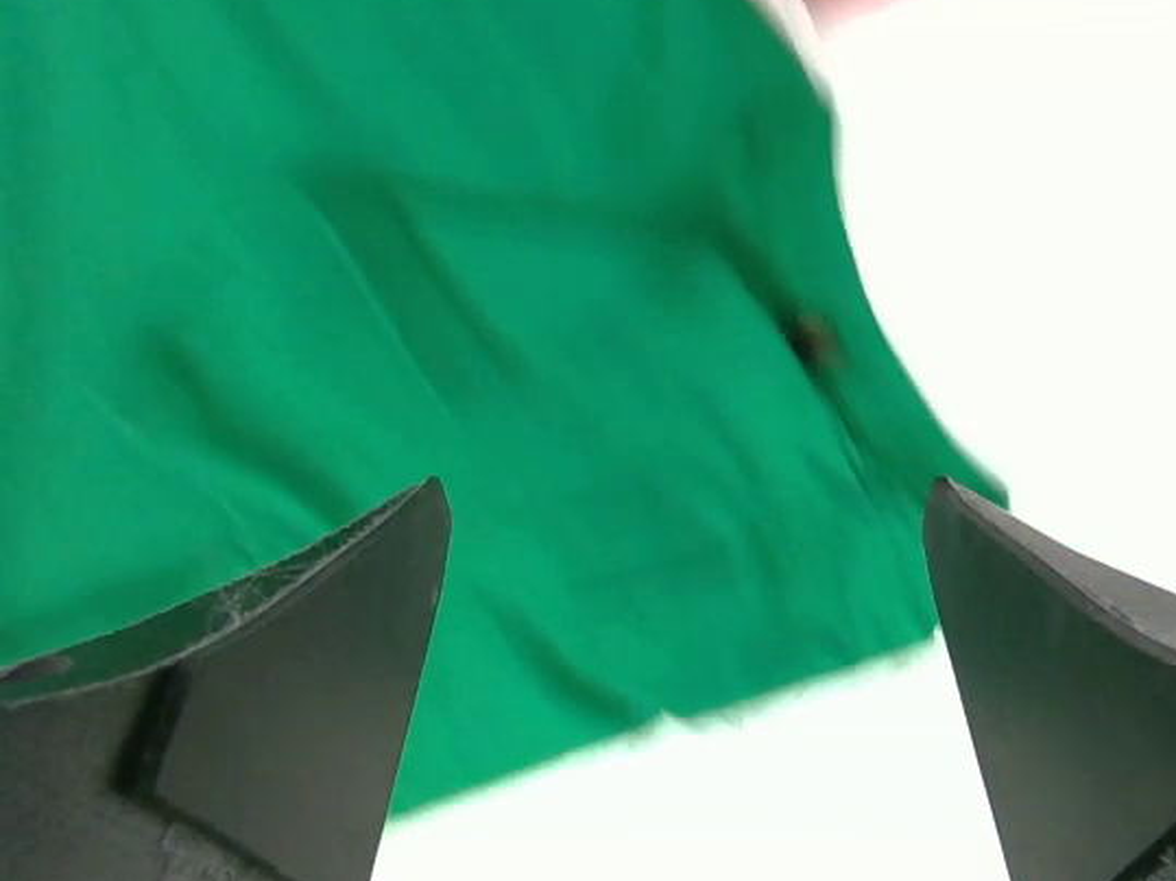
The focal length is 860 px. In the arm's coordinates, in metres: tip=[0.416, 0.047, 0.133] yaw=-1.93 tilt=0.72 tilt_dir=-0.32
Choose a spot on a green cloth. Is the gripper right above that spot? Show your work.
Green cloth: pixel (415, 169)
Spot straight below the gripper: (698, 401)
Error right in the picture: about -0.084 m
Error up in the picture: about 0.071 m
Picture right, in the arm's axes = (cos(yaw), sin(yaw)) = (cos(-1.93), sin(-1.93)) = (-0.352, -0.936)
Picture up, in the arm's axes = (-sin(yaw), cos(yaw)) = (0.936, -0.352)
Move = error right * picture right + error up * picture up = -0.084 * (-0.352, -0.936) + 0.071 * (0.936, -0.352) = (0.096, 0.054) m
Target = tip + move = (0.416, 0.047) + (0.096, 0.054) = (0.512, 0.101) m
Distance to move = sqrt(0.096^2 + 0.054^2) = 0.110 m
Lined up (within 0.02 m)? 0.110 >= 0.02, so no
